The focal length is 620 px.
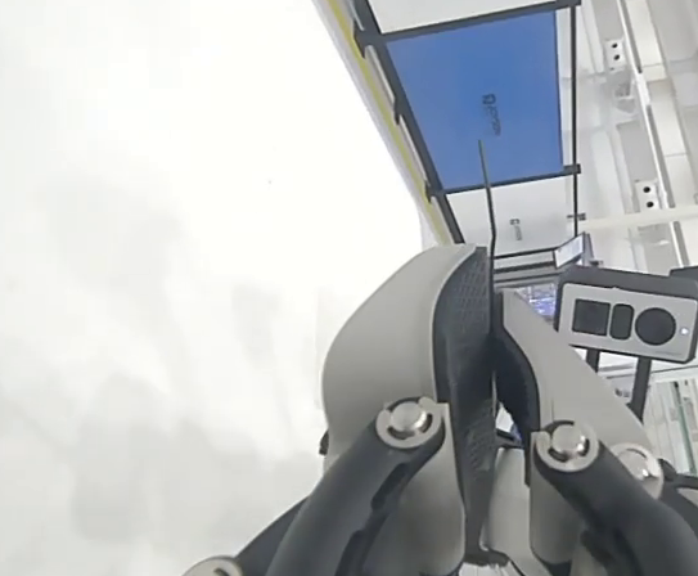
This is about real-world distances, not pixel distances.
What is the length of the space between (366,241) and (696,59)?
532.3cm

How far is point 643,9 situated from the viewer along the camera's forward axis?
4.73 m

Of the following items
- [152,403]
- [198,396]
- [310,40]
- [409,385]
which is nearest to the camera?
[409,385]

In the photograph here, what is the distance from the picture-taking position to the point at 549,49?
8.156ft

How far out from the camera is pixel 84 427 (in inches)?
9.20

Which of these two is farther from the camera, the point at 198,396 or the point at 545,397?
the point at 198,396

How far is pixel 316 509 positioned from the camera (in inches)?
3.22

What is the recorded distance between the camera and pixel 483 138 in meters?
2.99

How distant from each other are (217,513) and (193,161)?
17.5cm

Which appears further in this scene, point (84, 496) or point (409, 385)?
point (84, 496)

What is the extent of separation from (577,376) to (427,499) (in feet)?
0.12

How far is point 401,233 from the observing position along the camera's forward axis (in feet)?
2.38

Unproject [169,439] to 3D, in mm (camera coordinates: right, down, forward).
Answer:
(-74, 65, 275)

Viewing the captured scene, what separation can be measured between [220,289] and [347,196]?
9.60 inches

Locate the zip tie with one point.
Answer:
(485,199)

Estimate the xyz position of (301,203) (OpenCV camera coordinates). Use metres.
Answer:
(-0.032, -0.062, 0.448)

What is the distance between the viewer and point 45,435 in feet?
0.72

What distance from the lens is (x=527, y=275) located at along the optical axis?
3.75m
